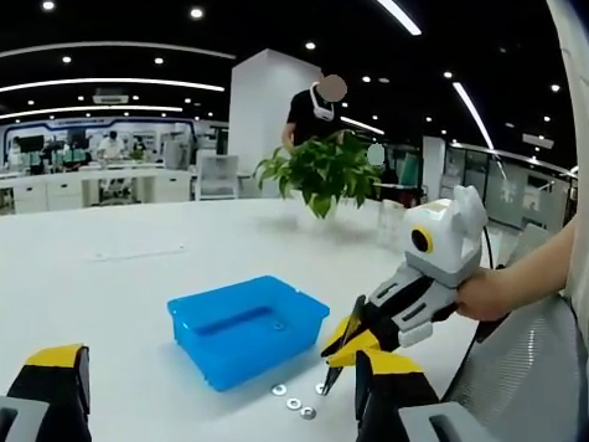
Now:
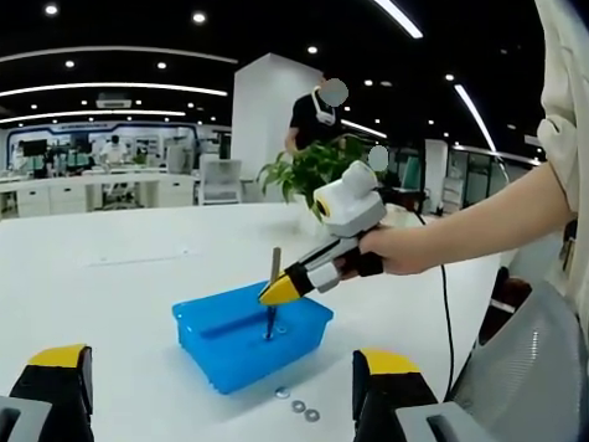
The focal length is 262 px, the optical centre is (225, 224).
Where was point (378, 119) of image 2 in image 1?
[376, 116]
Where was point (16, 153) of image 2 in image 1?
[13, 149]
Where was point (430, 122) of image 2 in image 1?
[428, 119]
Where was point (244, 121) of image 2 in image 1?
[241, 116]
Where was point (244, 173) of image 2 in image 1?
[241, 168]
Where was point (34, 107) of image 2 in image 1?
[30, 103]
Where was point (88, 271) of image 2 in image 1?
[85, 267]
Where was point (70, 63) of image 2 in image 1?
[66, 59]
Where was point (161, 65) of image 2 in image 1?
[158, 60]
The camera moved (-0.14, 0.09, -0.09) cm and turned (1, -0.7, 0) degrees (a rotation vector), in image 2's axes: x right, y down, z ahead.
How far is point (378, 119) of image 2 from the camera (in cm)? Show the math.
In image 1: (376, 116)
Lens distortion: too large to triangulate
Depth: about 444.1 cm
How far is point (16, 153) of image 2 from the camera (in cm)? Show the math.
In image 1: (13, 149)
Lens distortion: too large to triangulate
Depth: about 398.7 cm
